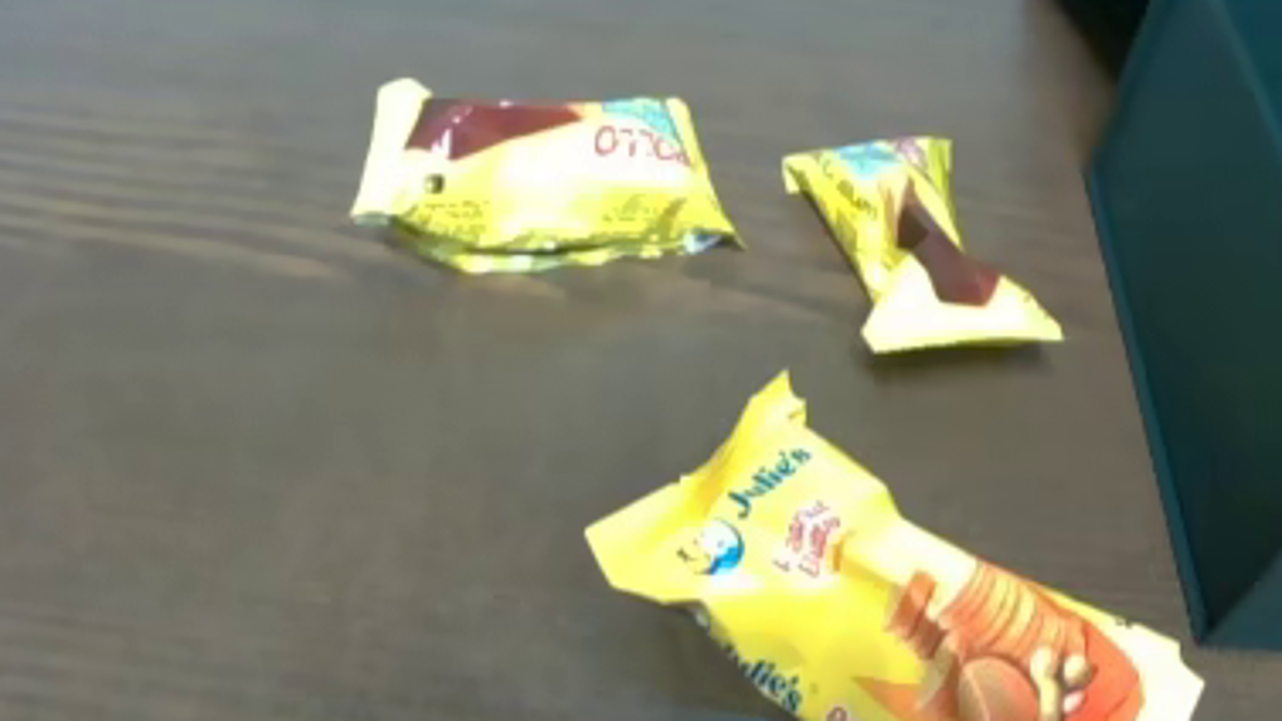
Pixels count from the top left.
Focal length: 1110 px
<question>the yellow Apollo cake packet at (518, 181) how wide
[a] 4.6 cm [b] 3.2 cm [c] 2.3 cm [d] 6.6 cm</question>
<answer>a</answer>
